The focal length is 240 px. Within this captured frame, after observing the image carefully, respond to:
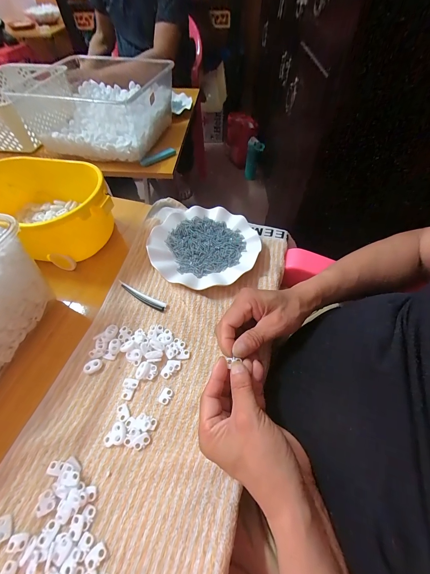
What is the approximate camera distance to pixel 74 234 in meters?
0.358

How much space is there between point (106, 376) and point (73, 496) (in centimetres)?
11.6

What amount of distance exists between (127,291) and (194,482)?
263 millimetres

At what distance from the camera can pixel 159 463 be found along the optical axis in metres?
0.257

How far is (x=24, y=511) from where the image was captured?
9.35 inches

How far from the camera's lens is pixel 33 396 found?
354mm

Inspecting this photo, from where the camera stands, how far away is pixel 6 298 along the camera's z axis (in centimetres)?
28.4

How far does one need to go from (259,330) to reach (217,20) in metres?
1.735

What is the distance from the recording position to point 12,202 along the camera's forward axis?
0.462 metres

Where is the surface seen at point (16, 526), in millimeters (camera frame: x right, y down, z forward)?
(-190, 229, 231)

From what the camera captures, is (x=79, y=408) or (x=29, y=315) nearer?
(x=79, y=408)

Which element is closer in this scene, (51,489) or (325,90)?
(51,489)

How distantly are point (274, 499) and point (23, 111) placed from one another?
2.814ft

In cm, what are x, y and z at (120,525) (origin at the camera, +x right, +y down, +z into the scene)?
(-9.0, 22.8, 23.2)

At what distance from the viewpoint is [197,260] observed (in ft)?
1.329

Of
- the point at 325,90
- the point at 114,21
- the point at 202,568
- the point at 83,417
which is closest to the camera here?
the point at 202,568

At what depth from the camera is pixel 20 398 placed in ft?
1.119

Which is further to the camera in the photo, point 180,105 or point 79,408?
point 180,105

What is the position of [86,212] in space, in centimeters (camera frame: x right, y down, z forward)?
(-18.6, -10.7, 35.0)

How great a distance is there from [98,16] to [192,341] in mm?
1462

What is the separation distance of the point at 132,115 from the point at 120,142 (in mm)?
121

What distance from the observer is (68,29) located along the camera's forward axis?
1275mm

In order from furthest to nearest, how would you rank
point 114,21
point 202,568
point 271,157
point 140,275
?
point 271,157
point 114,21
point 140,275
point 202,568
